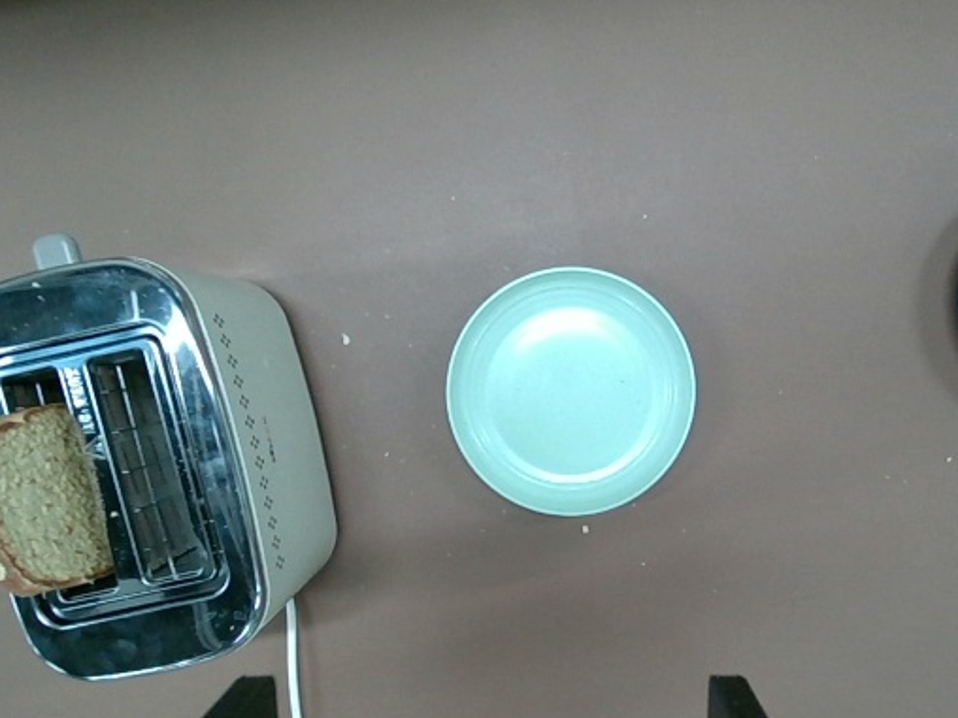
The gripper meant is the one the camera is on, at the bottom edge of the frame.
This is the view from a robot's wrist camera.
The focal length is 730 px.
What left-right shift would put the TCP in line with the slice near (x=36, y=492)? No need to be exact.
left: 28 centimetres
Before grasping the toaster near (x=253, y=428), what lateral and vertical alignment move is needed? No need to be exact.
left: 17 centimetres, up: 3 centimetres
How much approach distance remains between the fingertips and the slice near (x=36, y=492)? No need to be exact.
25 centimetres
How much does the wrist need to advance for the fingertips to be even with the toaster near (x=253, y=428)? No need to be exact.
30 centimetres
